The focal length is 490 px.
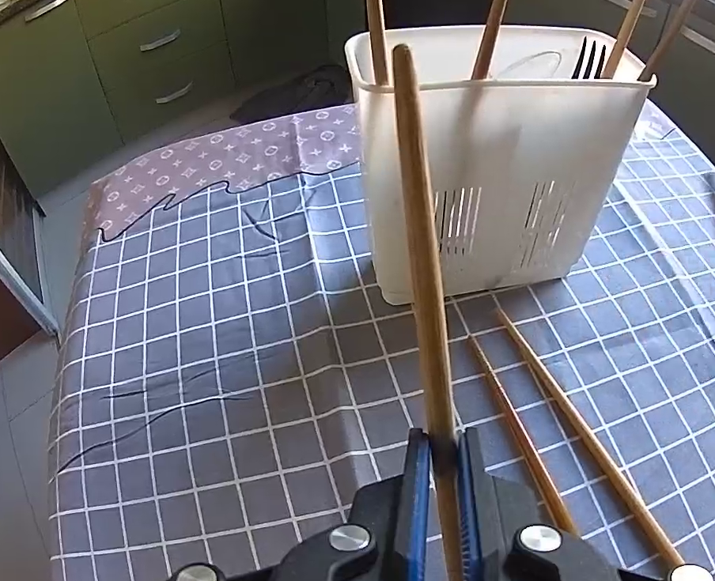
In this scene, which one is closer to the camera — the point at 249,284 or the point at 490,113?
the point at 490,113

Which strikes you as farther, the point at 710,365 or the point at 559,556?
the point at 710,365

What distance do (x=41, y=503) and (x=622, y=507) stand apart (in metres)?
1.239

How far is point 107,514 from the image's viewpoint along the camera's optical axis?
241mm

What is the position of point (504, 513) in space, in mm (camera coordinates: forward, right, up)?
(83, 27, -43)

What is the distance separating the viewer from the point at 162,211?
391 mm

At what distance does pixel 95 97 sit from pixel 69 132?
0.149 metres

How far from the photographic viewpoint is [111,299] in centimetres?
33.9

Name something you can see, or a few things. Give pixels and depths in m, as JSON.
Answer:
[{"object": "tablecloth", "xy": [190, 314], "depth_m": 0.322}, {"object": "white caddy", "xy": [501, 188], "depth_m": 0.233}]

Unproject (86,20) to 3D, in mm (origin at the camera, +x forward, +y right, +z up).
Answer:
(1189, -890, 847)

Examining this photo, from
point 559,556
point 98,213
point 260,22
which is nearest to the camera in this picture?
point 559,556

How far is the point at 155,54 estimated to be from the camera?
56.27 inches

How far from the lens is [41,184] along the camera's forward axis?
1479 mm

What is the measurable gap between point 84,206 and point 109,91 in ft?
1.367

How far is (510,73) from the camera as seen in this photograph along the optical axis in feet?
0.785

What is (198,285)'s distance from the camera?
337mm

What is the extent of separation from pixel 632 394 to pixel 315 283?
216mm

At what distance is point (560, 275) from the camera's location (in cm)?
30.8
